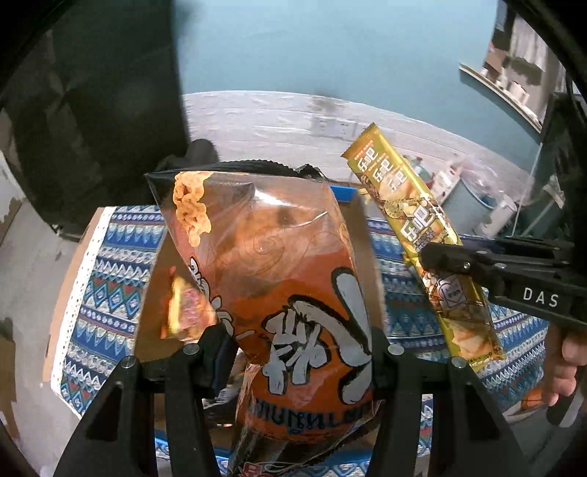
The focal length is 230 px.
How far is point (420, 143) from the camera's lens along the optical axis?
76.2cm

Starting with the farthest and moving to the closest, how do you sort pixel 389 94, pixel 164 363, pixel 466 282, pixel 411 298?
pixel 389 94
pixel 411 298
pixel 466 282
pixel 164 363

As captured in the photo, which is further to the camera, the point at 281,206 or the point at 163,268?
the point at 163,268

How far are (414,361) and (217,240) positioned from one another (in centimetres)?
8.6

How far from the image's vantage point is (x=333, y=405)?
0.211 feet

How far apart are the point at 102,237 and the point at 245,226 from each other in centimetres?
43.7

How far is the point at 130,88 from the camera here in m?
0.362

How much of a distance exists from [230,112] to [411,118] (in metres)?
0.698

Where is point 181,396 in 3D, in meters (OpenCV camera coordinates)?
(-0.034, 0.046, 0.051)

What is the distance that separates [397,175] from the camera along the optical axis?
15.8cm

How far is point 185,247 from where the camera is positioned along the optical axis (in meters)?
0.080

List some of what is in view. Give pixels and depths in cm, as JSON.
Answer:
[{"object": "orange snack bag", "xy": [279, 279], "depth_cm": 7.3}]

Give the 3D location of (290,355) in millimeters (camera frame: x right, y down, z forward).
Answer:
(-1, 37, 71)

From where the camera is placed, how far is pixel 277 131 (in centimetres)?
79.6

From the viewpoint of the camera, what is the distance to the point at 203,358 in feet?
0.243

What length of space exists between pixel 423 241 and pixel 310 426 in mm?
147

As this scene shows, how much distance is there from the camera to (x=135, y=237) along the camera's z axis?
0.341 metres

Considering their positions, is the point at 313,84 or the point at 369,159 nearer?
the point at 369,159
